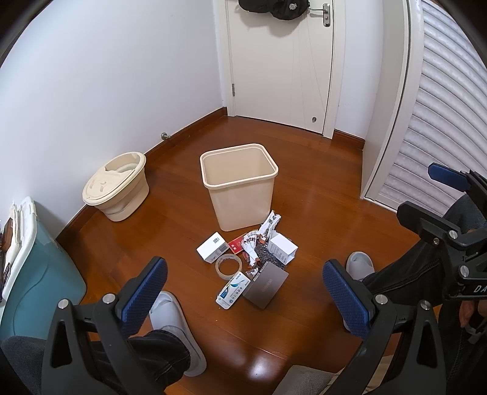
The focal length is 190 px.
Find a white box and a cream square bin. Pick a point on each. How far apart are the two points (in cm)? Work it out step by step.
White box: at (212, 246), depth ≈ 62.0 cm
Cream square bin: at (240, 185), depth ≈ 56.5 cm
Difference across the image ≈ 22.2 cm
Depth difference = 62.0 - 56.5 = 5.5 cm
Distance = sqrt(difference across the image^2 + depth difference^2) = sqrt(22.2^2 + 5.5^2) = 22.9 cm
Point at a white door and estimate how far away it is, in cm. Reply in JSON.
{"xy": [280, 61], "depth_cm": 104.0}
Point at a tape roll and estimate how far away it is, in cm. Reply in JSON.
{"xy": [229, 265], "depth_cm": 63.3}
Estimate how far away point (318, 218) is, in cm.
76.3
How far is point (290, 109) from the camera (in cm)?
128.7
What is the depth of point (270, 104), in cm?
134.4
